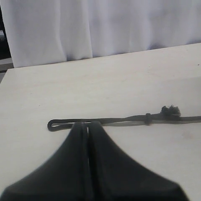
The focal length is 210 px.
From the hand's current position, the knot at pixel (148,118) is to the right.
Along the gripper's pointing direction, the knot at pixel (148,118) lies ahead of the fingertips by ten inches.
